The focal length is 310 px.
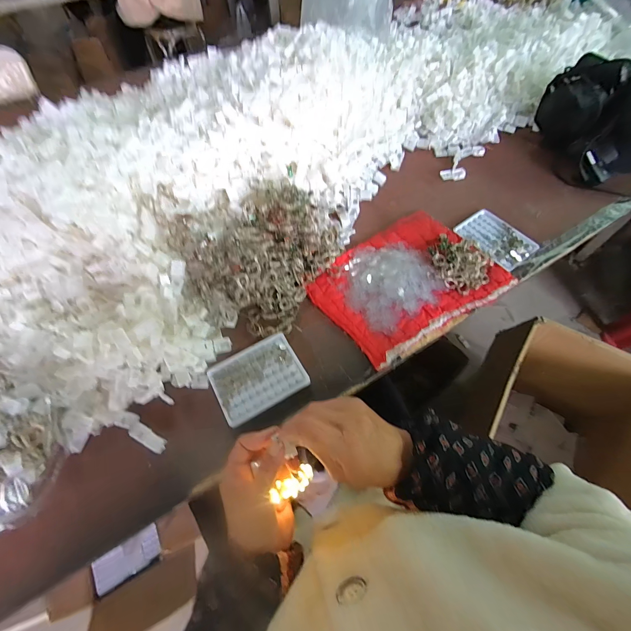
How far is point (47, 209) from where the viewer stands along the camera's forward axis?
0.46 metres

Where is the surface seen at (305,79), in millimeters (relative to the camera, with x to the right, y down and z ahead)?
(-19, -464, 610)

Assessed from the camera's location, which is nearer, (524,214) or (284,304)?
(284,304)

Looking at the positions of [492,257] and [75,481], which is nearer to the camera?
[75,481]

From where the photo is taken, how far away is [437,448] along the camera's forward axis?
299 millimetres

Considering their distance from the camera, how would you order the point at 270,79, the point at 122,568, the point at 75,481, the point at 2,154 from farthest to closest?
1. the point at 122,568
2. the point at 270,79
3. the point at 2,154
4. the point at 75,481

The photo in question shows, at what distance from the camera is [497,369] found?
32.86 inches

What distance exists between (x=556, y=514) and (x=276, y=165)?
0.64m

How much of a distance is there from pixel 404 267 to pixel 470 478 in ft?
1.15

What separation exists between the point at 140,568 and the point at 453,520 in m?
0.92

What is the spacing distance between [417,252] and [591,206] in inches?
15.50

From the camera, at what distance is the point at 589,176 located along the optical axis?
0.65 m

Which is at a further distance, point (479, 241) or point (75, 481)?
point (479, 241)

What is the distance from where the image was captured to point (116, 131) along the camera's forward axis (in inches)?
21.06

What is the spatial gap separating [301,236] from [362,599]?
1.573ft

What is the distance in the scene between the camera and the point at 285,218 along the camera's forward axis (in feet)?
1.77

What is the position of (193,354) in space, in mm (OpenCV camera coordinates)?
(-186, 59, 472)

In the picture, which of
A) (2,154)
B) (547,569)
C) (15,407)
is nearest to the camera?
(547,569)

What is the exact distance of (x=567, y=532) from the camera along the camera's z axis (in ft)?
0.85

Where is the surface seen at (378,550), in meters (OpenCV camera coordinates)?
(0.055, 0.204, 0.269)

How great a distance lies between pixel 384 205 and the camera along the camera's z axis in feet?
2.17

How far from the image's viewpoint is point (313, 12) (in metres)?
0.85

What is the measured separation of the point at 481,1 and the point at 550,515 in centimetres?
148.9
